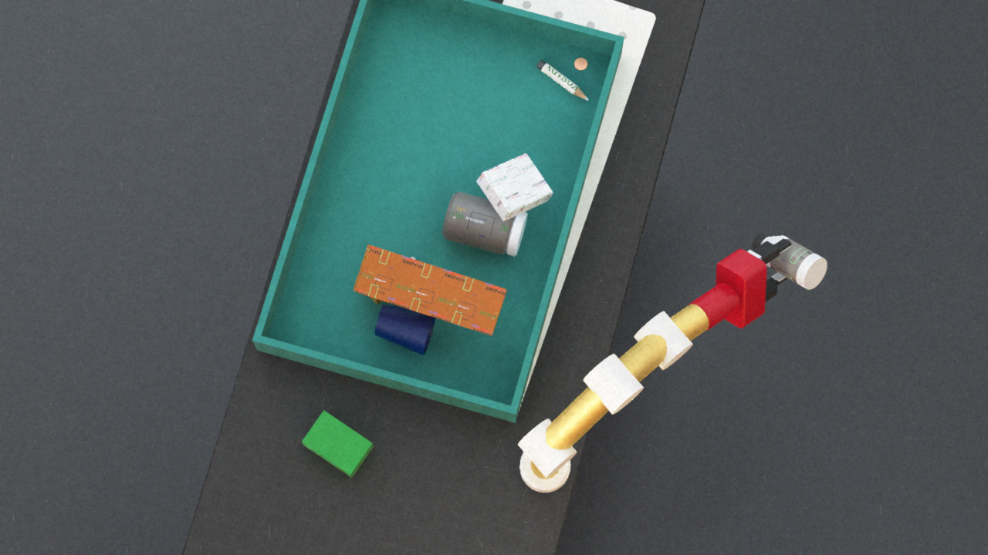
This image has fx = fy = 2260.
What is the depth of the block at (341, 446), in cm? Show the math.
True size ≈ 9.1 cm
Edges: (312, 426), (363, 461)
Size in pixels = √((363 − 312)² + (461 − 426)²) = 62 px
Distance = focal length × true size ÷ size in pixels = 2260 × 9.1 ÷ 62 = 331.7 cm
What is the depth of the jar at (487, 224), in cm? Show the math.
True size ≈ 11.8 cm
Edges: (446, 213), (522, 234)
Size in pixels = √((522 − 446)² + (234 − 213)²) = 79 px
Distance = focal length × true size ÷ size in pixels = 2260 × 11.8 ÷ 79 = 337.6 cm
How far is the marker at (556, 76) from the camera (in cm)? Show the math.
True size ≈ 9.5 cm
Edges: (539, 63), (588, 100)
Size in pixels = √((588 − 539)² + (100 − 63)²) = 61 px
Distance = focal length × true size ÷ size in pixels = 2260 × 9.5 ÷ 61 = 352.0 cm
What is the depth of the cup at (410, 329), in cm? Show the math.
True size ≈ 8.3 cm
Edges: (377, 319), (430, 336)
Size in pixels = √((430 − 377)² + (336 − 319)²) = 56 px
Distance = focal length × true size ÷ size in pixels = 2260 × 8.3 ÷ 56 = 335.0 cm
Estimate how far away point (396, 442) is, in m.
3.336
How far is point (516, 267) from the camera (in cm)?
339.2
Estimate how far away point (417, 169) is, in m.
3.428
